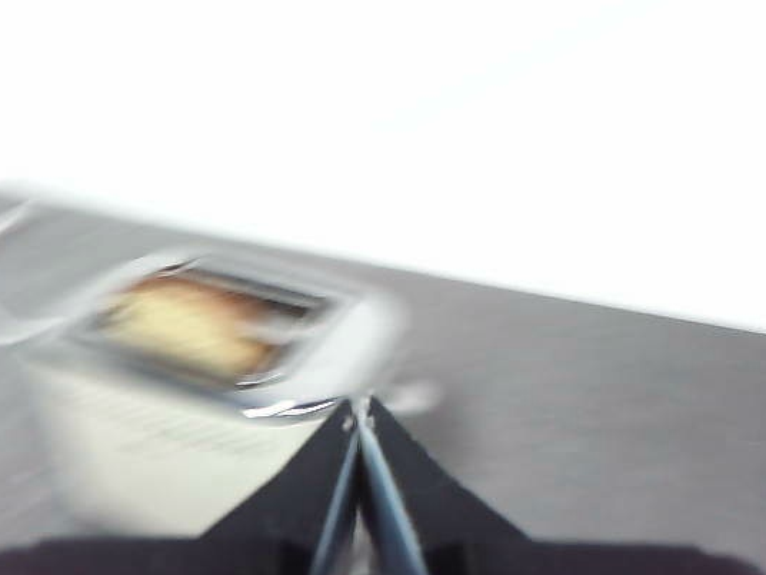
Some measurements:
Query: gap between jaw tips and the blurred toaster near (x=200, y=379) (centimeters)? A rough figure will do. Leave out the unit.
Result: 31
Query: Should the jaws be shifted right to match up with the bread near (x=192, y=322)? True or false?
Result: False
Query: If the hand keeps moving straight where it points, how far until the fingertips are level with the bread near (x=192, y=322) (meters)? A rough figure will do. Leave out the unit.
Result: 0.32
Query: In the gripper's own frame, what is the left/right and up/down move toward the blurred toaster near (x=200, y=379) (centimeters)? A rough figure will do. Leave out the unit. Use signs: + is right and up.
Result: -10, -13
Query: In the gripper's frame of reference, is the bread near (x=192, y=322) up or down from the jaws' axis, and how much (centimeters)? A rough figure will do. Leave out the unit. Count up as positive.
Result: -12
